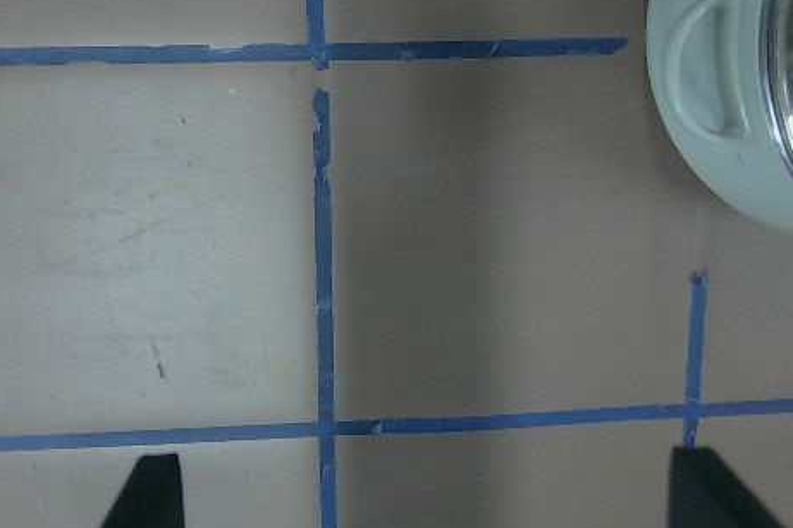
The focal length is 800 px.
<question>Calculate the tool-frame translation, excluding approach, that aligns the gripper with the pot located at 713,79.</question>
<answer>It's 158 mm right and 83 mm up.</answer>
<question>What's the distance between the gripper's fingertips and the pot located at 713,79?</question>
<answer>About 291 mm from the pot located at 713,79.</answer>
